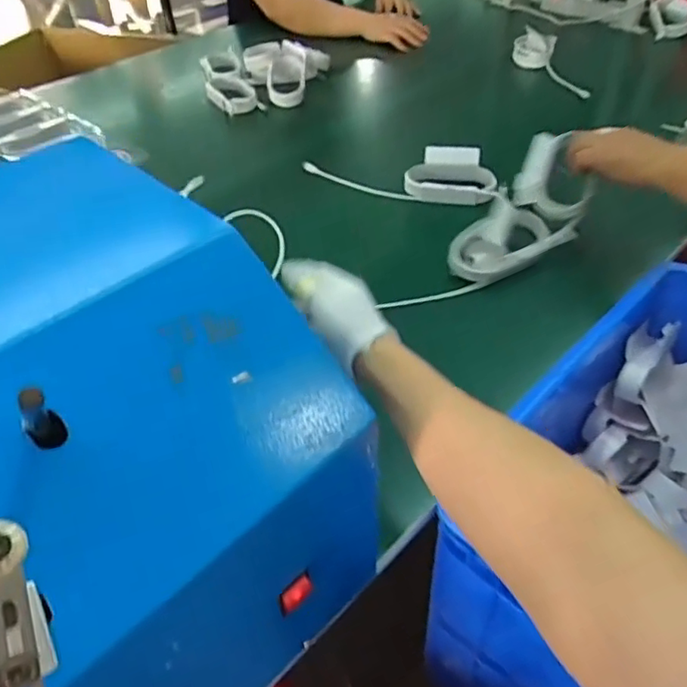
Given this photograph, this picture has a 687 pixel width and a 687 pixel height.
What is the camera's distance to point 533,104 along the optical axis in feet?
4.261

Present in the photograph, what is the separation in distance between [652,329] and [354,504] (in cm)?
54.2

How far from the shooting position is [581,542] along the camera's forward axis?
340 mm

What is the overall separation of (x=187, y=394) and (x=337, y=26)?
138.2 cm

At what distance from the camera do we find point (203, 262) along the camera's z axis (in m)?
0.331

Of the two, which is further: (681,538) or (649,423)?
(649,423)

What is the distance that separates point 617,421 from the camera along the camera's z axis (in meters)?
0.757

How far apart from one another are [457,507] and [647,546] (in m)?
0.116

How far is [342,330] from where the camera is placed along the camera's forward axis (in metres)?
0.480

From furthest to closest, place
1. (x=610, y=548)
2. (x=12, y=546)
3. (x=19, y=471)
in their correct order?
(x=610, y=548), (x=19, y=471), (x=12, y=546)

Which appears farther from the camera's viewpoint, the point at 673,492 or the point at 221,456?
the point at 673,492

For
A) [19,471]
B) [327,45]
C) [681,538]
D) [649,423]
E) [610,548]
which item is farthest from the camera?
[327,45]

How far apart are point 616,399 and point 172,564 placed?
628mm

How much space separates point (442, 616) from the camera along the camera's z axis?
647 millimetres

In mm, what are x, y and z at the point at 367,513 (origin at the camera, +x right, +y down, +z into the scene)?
(16, 116, 410)

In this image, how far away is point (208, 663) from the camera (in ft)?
1.129

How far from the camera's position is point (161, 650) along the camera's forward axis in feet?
0.965

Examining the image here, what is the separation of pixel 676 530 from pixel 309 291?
50.8 cm

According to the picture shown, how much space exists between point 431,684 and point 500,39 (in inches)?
62.38

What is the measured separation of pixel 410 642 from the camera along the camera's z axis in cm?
74.7

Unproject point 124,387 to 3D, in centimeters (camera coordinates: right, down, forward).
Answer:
(-10.9, 2.2, 29.8)

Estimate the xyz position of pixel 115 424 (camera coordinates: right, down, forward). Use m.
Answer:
(-0.111, 0.039, 0.292)
